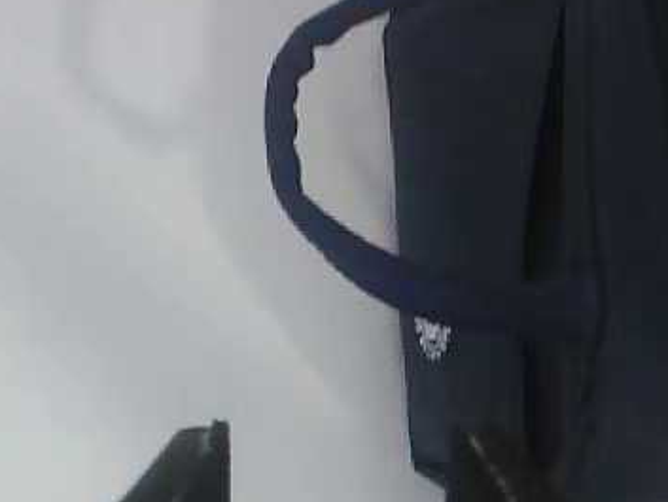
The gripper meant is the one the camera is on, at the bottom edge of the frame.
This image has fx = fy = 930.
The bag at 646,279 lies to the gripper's right.
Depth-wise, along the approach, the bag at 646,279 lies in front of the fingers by 15 cm.
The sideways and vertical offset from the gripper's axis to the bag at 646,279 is 9 cm to the right and 3 cm down.
